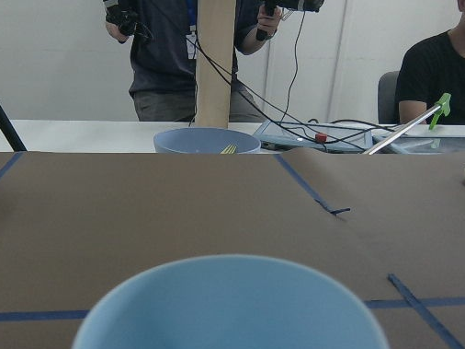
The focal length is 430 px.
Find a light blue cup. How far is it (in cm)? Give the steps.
Location: (183, 141)
Endpoints: (153, 140), (258, 140)
Size in pixels = 258 - 153 = 105 px
Actual size: about 19.7 cm
Depth = focal length * actual size / size in pixels = 430 * 19.7 / 105 = 80.7 cm
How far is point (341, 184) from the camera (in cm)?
57.0
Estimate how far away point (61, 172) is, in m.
0.578
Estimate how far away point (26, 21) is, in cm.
224.1
